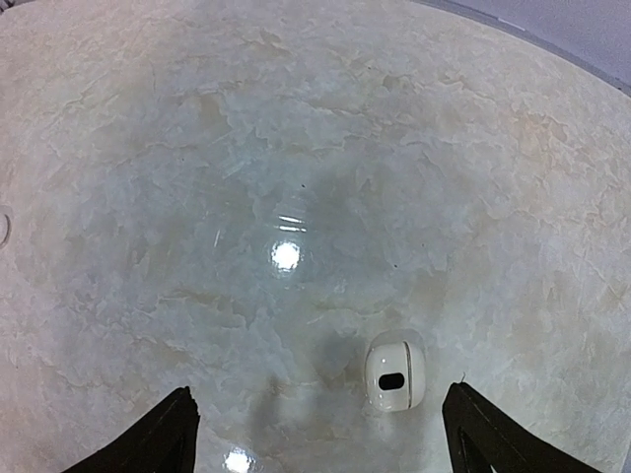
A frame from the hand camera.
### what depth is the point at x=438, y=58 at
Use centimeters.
Approx. 30.9 cm

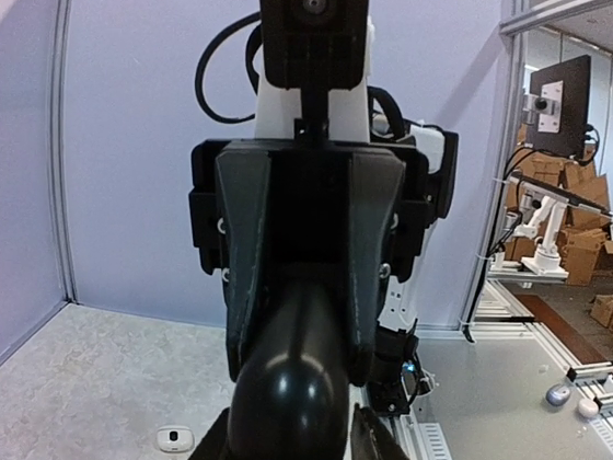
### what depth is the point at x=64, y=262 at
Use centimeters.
Approx. 81.4 cm

